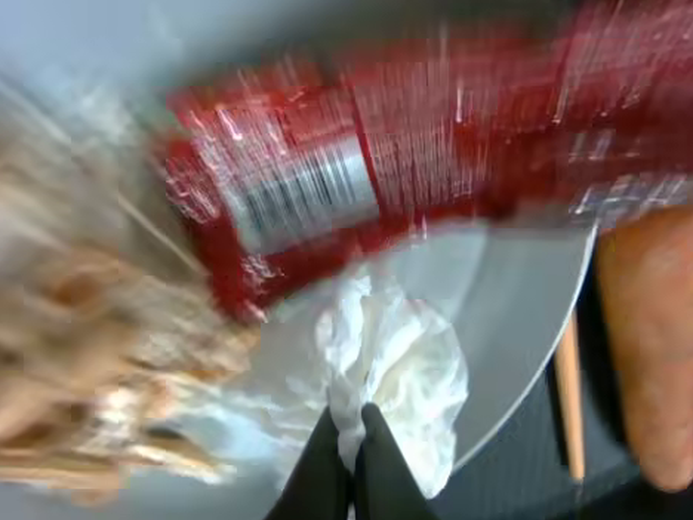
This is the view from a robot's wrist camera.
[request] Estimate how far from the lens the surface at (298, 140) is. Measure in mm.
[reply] 106 mm from the camera.
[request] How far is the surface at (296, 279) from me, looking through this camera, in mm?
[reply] About 117 mm.
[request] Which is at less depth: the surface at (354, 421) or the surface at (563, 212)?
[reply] The surface at (354, 421), by the look of it.
